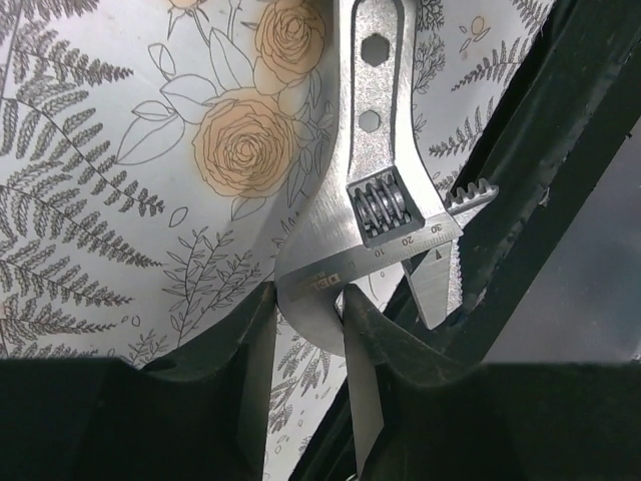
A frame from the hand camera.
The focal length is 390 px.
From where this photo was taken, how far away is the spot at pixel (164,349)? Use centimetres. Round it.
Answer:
17cm
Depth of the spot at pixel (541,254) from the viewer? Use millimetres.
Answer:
284mm
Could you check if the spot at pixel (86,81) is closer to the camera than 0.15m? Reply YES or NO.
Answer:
YES
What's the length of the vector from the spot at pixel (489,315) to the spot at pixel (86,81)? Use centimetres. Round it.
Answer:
28cm
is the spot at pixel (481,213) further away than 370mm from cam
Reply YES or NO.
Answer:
NO
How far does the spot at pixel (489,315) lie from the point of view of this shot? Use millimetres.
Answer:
285mm
